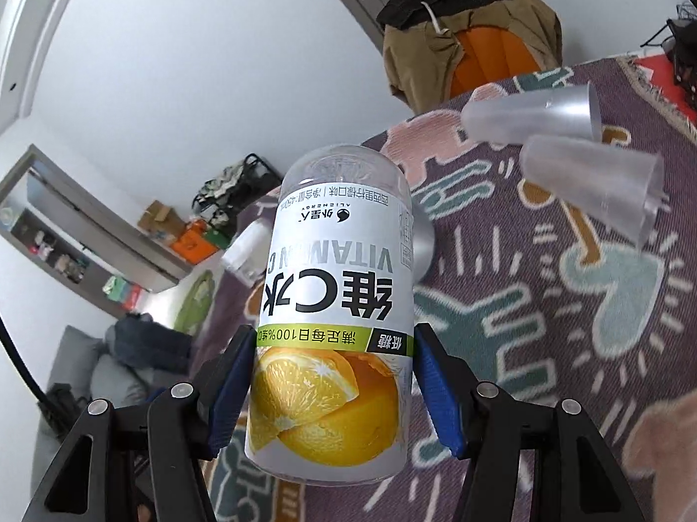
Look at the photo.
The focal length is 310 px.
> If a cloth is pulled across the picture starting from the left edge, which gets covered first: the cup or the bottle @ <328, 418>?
The bottle
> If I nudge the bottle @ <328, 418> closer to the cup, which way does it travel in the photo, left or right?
Right
